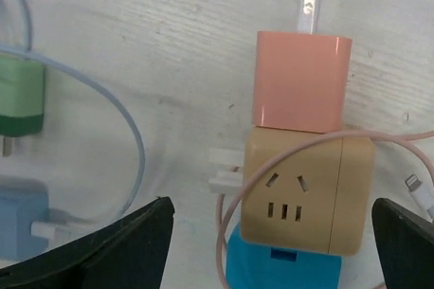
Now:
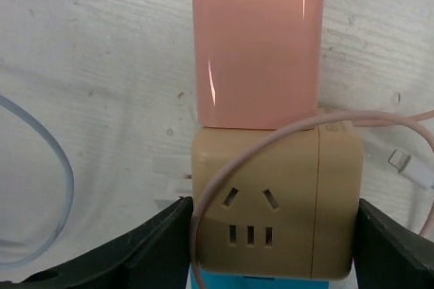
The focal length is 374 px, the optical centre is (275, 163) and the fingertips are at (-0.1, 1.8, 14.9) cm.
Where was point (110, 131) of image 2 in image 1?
[172, 132]
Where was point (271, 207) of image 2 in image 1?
[302, 190]
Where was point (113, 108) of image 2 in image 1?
[176, 114]
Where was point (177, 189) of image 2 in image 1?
[225, 177]
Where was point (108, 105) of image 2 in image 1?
[173, 111]
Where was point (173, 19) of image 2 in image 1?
[231, 47]
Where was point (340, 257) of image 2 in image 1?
[353, 236]
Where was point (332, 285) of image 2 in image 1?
[344, 264]
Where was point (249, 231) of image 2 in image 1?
[283, 208]
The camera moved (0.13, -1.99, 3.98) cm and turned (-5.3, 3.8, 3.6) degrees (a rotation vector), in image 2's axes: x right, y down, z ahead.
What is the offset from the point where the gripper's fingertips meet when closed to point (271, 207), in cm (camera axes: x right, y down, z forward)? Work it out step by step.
Same point in image 1: (302, 190)
Lens distortion: small
With the camera's turn undone = (302, 190) rotated by (5.3, -3.8, -3.6) degrees = (278, 154)
Shift in y = 154 - 207 = -53 px
Pixels from centre = 154 - 163 = -9 px
Depth = (focal length * move down - pixels from centre * move ahead) / shift = (374 * (-1.99) - (-9) * 3.98) / (-53) = (-744.26 - (-35.82)) / (-53) = -708.44 / (-53) = 13.4 cm
Right of the camera = (x - centre x) * depth / focal length = (271 - 275) * 13.4 / 374 = -0.1 cm
Down from the camera = (y - centre y) * depth / focal length = (207 - 163) * 13.4 / 374 = 1.6 cm
Offset = (right, down, depth) - fingertips = (-0.1, 1.6, 13.4) - (-0.1, 1.8, 14.9) = (0.0, -0.2, -1.5) cm
Between the fingers? maybe
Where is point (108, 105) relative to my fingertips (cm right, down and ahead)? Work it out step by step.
Same point in image 1: (173, 111)
Lens distortion: small
With the camera's turn undone = (173, 111) rotated by (5.3, -3.8, -3.6) degrees = (140, 81)
Shift in x = 140 - 108 = 32 px
Pixels from centre = 140 - 275 = -135 px
Depth = (focal length * move right - pixels from centre * move ahead) / shift = (374 * 0.13 - (-135) * 3.98) / 32 = (48.62 - (-537.3)) / 32 = 585.92 / 32 = 18.3 cm
Right of the camera = (x - centre x) * depth / focal length = (108 - 275) * 18.3 / 374 = -8.2 cm
Down from the camera = (y - centre y) * depth / focal length = (105 - 163) * 18.3 / 374 = -2.8 cm
Offset = (right, down, depth) - fingertips = (-8.2, -2.8, 18.3) - (-0.1, 1.8, 14.9) = (-8.1, -4.6, 3.4) cm
Between the fingers? no
